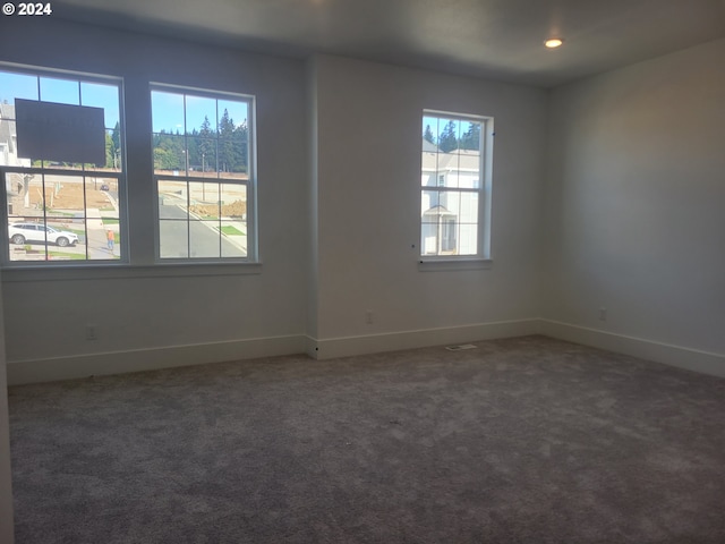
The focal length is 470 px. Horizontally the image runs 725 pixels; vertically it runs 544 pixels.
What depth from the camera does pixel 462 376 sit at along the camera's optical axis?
3986 mm

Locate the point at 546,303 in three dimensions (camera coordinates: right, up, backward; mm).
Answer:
(2230, -377, -5668)

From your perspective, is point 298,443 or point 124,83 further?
point 124,83

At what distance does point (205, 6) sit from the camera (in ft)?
11.1

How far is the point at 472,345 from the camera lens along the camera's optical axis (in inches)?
201

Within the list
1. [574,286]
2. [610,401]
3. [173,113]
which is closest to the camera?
[610,401]

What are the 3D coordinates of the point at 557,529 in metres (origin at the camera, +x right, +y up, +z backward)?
(0.82, -1.08, -1.95)

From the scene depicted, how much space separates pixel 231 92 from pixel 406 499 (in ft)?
12.1

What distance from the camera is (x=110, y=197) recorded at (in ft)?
13.0

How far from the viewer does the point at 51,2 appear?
11.0 feet

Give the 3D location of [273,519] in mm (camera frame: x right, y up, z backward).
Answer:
(-382, -1064, -2012)

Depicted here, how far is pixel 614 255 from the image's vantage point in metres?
4.87

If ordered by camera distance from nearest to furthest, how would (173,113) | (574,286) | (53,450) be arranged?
1. (53,450)
2. (173,113)
3. (574,286)

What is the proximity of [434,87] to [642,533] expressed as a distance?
423cm

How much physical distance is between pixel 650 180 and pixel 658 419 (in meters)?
2.46

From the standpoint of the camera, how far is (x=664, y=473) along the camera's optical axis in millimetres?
2412

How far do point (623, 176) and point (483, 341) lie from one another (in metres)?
2.24

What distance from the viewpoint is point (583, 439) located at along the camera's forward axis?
9.23 ft

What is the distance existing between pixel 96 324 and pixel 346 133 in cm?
278

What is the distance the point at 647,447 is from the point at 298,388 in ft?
7.76

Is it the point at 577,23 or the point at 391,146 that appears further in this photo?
the point at 391,146

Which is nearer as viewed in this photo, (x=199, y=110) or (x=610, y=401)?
(x=610, y=401)

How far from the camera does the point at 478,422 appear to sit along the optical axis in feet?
10.00
